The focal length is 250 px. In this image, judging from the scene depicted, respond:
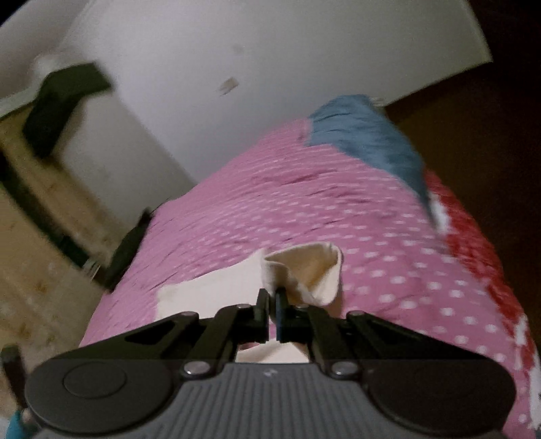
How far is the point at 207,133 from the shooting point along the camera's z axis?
2.104m

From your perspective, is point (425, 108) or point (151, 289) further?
point (425, 108)

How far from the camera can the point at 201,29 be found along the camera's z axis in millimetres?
1492

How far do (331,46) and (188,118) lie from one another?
1381 millimetres

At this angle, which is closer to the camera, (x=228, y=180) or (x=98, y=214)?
(x=228, y=180)

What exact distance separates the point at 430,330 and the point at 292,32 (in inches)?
83.73

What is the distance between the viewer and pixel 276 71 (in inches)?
67.97

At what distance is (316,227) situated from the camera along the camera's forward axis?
0.398m

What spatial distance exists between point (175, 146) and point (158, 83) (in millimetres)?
652

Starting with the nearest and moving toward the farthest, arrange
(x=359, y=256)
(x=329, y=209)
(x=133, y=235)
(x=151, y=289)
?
(x=359, y=256) < (x=329, y=209) < (x=151, y=289) < (x=133, y=235)

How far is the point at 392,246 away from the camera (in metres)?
0.272

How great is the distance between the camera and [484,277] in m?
0.280

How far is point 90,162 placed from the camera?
181.3 centimetres

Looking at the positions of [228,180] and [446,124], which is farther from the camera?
[446,124]

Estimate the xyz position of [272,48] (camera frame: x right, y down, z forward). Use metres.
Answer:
(0.013, -1.473, 1.600)

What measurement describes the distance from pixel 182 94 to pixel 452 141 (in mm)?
2168

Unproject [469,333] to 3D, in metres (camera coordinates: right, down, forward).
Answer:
(0.183, 0.092, 0.163)

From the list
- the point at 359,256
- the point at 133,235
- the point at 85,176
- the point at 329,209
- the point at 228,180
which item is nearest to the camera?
the point at 359,256

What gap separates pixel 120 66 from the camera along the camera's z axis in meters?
1.634

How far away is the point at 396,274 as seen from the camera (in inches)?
9.54

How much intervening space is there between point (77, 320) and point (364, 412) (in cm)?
232.8

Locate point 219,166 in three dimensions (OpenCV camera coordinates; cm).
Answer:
(-48.8, -64.6, 231.1)

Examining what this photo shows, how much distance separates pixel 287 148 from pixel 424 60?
6.005 feet
